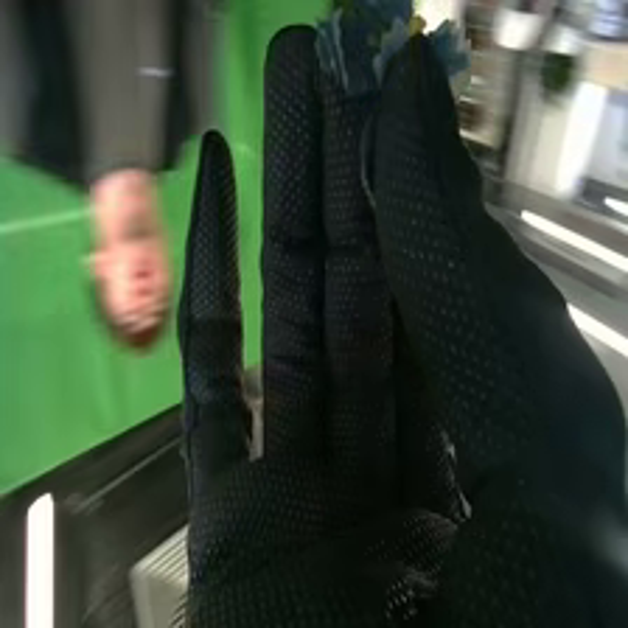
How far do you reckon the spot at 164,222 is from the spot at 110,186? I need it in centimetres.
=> Roughly 56 cm.
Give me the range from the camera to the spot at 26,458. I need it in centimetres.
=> Somewhere near 117 cm.
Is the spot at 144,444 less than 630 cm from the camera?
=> yes
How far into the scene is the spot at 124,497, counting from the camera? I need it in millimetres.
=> Around 2492 mm.
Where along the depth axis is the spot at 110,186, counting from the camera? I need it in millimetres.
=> Somewhere near 709 mm.
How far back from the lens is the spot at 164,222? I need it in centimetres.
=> The camera is 124 cm from the spot at 164,222.
